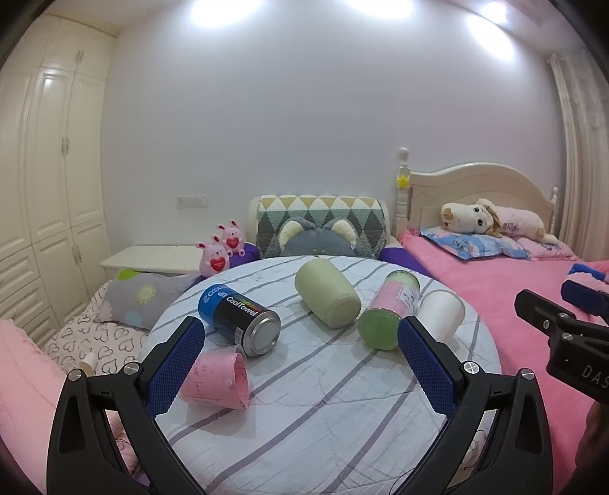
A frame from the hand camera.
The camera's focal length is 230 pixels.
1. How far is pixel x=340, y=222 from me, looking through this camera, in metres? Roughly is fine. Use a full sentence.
The z-distance from the camera to pixel x=340, y=222 is 1.08 metres.
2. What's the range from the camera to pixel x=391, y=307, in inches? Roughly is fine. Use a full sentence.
The depth of pixel x=391, y=307 is 10 inches.
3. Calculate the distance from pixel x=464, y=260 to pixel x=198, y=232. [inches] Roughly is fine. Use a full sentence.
The segment joining pixel x=464, y=260 and pixel x=198, y=232 has a length of 60 inches.
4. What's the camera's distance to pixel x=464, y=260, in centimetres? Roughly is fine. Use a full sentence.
Relative to the camera, pixel x=464, y=260 sits at a depth of 89 centimetres.
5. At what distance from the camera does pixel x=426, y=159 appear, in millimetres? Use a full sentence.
The distance from the camera to pixel x=426, y=159 is 1174 millimetres.
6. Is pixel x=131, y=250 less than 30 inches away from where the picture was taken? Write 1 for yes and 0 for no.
0
